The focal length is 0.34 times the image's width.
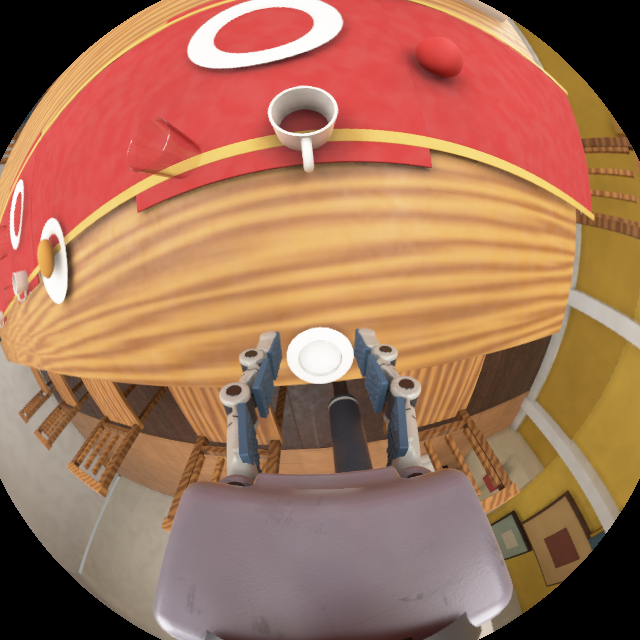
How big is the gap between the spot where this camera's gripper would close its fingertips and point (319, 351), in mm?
191

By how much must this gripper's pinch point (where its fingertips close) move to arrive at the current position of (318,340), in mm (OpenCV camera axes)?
(-1, 7, 182)

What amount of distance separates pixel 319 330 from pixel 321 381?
9.4cm

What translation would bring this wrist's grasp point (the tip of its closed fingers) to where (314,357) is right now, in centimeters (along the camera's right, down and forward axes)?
(-0.8, 3.5, 19.4)

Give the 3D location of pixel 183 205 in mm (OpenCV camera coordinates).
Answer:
(-194, -163, 233)

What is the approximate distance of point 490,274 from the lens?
0.29 m

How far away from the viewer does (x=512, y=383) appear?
146.5cm

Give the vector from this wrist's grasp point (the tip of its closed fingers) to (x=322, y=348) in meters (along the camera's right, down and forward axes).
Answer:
(0.005, 0.020, 0.188)

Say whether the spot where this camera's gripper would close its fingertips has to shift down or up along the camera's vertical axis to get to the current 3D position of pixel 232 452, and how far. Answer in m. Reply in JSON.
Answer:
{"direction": "down", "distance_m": 0.025}

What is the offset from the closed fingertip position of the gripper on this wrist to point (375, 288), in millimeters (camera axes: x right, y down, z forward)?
(79, -68, 155)

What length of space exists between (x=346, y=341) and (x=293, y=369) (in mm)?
96

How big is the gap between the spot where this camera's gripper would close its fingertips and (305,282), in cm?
16.7

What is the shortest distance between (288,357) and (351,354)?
0.10 metres

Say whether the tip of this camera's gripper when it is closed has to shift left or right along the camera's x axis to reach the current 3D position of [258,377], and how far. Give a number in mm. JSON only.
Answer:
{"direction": "left", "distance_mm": 29}

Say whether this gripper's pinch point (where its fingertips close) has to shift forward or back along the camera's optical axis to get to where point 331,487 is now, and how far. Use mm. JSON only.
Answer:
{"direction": "back", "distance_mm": 96}

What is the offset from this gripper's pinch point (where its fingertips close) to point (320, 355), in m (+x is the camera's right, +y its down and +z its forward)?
(0.002, 0.031, 0.193)

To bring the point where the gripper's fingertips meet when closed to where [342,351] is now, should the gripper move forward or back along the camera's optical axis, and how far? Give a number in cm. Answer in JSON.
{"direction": "forward", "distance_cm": 18.5}

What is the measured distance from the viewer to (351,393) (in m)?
1.34

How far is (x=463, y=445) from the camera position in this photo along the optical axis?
1.79 meters

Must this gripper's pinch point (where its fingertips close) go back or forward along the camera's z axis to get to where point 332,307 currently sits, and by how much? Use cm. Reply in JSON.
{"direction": "forward", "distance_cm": 16.4}
